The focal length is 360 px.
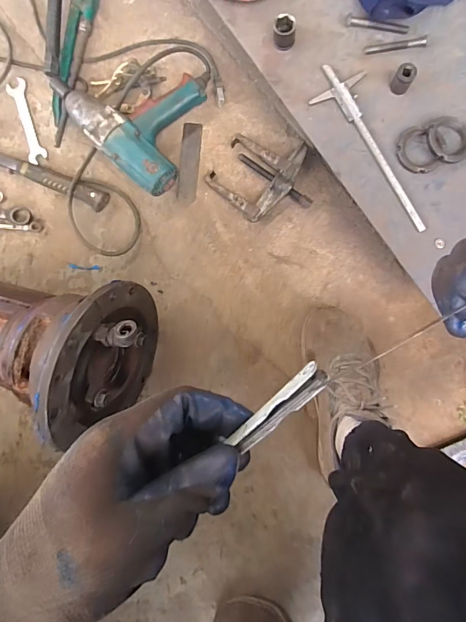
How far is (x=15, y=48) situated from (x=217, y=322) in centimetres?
66.5

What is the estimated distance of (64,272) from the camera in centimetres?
68.6

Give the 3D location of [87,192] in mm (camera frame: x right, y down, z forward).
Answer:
(-260, -219, 644)

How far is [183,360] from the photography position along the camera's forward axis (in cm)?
66.9

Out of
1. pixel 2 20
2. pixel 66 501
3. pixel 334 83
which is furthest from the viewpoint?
pixel 2 20

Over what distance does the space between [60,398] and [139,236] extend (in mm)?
323

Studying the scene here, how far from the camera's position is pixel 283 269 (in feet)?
2.131

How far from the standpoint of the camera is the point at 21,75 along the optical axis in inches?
26.63

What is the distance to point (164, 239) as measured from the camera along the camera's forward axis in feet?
2.199

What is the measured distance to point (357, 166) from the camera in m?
0.523

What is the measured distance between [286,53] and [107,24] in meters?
0.383

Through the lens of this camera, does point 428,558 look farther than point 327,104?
No

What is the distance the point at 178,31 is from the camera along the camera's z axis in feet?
2.114

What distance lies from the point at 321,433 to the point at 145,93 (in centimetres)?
66.6

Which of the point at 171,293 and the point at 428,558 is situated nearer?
the point at 428,558

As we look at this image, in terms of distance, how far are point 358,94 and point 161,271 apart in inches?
17.56

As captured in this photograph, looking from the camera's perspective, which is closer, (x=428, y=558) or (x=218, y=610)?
(x=428, y=558)

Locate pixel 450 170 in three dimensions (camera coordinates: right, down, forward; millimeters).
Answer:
(327, -214, 504)

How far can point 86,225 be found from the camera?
2.220 ft

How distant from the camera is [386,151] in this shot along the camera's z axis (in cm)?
51.8

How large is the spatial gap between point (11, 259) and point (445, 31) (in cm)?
83.6

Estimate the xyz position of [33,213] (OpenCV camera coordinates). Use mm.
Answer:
(-371, -191, 682)

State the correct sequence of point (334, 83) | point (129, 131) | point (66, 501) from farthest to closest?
point (129, 131), point (334, 83), point (66, 501)
